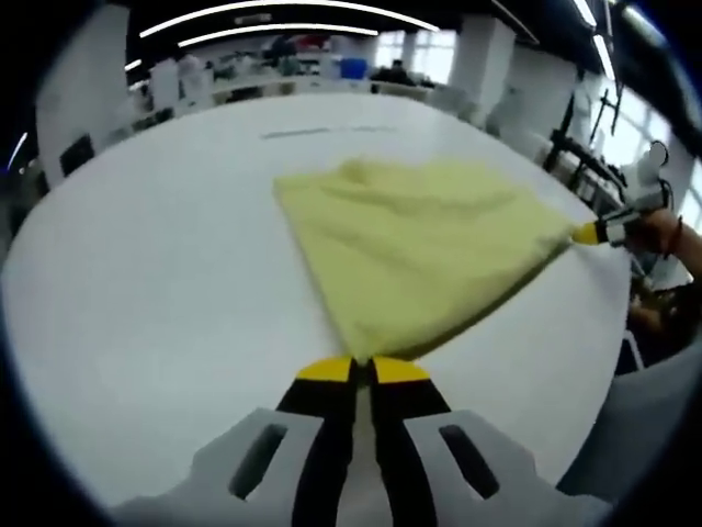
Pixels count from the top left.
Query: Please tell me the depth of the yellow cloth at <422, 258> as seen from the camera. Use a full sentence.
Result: In camera coordinates, the yellow cloth at <422, 258> has a depth of 17.0cm.
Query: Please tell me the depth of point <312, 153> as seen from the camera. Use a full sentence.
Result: In camera coordinates, point <312, 153> has a depth of 31.0cm.
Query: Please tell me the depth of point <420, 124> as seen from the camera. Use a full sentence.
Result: In camera coordinates, point <420, 124> has a depth of 53.5cm.
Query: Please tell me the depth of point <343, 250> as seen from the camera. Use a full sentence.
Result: In camera coordinates, point <343, 250> has a depth of 17.2cm.
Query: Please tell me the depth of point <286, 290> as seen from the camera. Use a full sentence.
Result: In camera coordinates, point <286, 290> has a depth of 14.9cm.
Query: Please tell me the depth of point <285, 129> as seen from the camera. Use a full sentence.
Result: In camera coordinates, point <285, 129> has a depth of 39.5cm.
